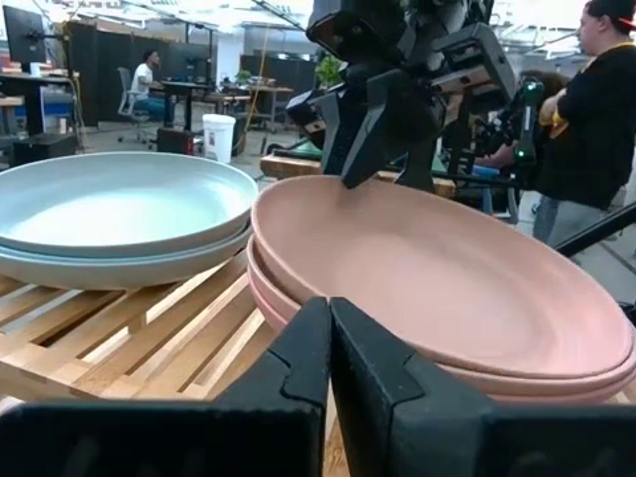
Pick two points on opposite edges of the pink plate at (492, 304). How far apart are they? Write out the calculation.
Actual size ≈ 18.9 cm
Opposite edges: (257, 201), (626, 359)
Size in the image = √((626 - 257)² + (359 - 201)²) = 401 px
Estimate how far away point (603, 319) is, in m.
0.215
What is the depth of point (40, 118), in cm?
382.8
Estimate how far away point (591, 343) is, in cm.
20.4
